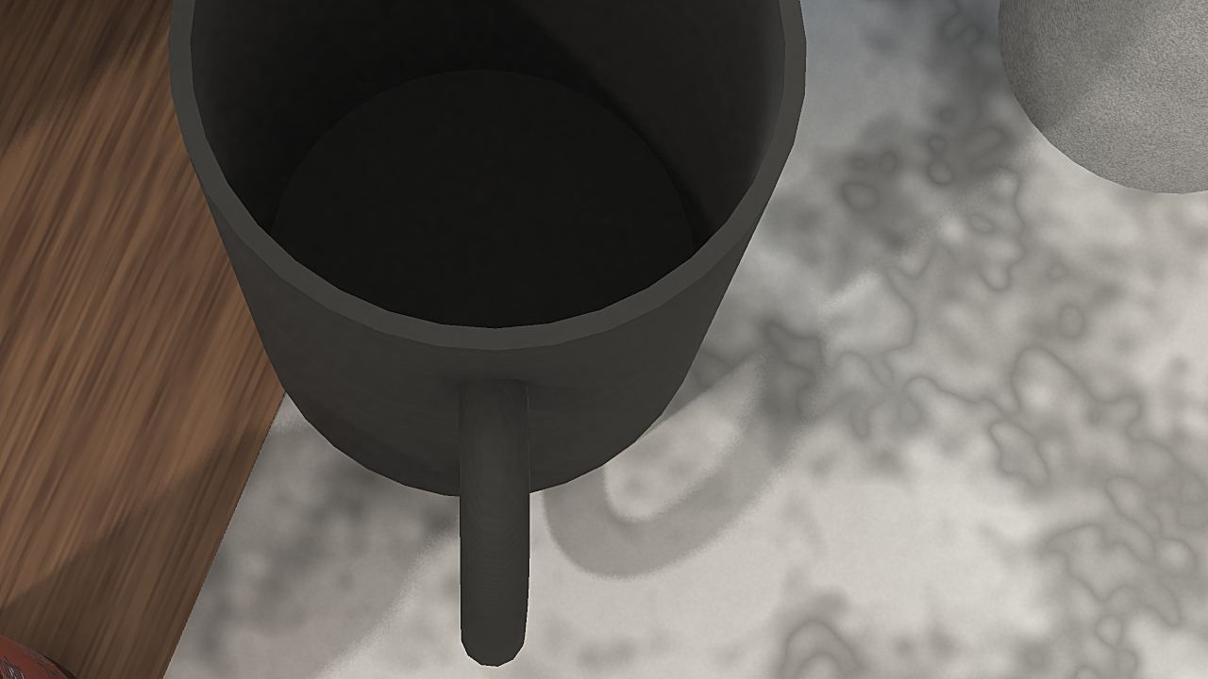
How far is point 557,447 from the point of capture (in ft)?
1.05

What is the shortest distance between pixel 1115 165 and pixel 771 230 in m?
0.07

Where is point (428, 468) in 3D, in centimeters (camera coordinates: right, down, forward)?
(-3.1, 2.3, 33.2)

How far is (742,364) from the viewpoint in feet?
1.20

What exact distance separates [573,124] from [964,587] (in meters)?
0.12

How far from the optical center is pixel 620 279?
0.36 metres

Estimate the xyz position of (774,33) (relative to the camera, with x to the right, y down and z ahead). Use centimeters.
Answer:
(2.5, -4.4, 27.2)

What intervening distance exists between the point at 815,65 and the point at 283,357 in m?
0.13

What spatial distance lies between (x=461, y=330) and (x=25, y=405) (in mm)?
137

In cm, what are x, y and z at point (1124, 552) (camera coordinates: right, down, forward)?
(10.0, 4.1, 36.2)

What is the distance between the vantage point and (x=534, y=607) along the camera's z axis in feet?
1.15

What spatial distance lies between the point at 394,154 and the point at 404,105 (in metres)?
0.01

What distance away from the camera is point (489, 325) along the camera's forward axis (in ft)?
1.18

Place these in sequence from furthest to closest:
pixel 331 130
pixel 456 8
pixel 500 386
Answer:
1. pixel 331 130
2. pixel 456 8
3. pixel 500 386

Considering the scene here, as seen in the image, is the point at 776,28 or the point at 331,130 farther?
the point at 331,130

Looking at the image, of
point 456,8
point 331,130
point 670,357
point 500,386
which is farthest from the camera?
point 331,130

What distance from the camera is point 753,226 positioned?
0.27 metres

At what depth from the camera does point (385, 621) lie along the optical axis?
0.35m

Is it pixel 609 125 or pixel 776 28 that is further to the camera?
pixel 609 125

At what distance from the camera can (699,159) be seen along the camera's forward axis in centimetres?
34.3

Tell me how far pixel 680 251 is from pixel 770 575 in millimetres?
65

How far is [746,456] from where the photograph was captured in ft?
1.19

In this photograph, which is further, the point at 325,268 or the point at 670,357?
the point at 325,268
